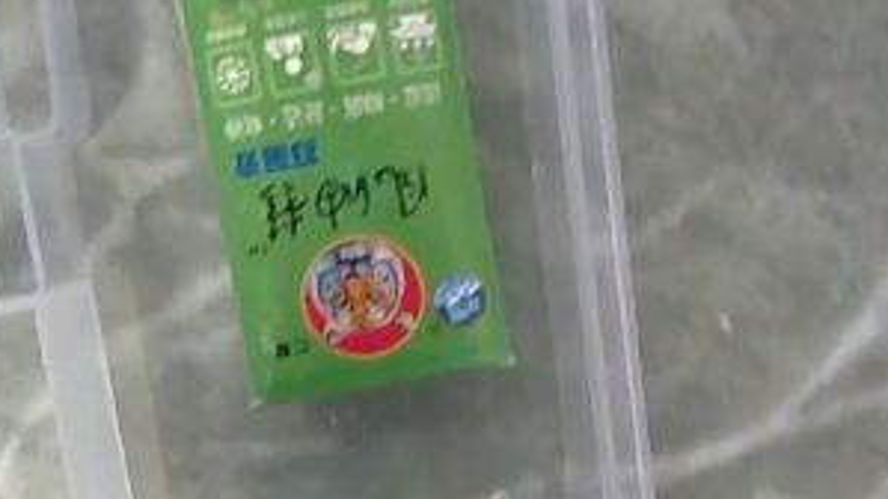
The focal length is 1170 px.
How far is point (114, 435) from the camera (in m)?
0.17
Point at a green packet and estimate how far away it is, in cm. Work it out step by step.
Pixel: (319, 16)
Edge pixels: (215, 164), (469, 119)
Size in the image = √((469 − 215)² + (164 − 119)²) = 258 px
Actual size ≈ 3.1 cm
Distance from the camera = focal length × actual size ÷ size in the image = 1170 × 3.1 ÷ 258 = 14.1 cm
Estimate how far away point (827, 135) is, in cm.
16.5
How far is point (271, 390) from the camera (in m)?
0.15
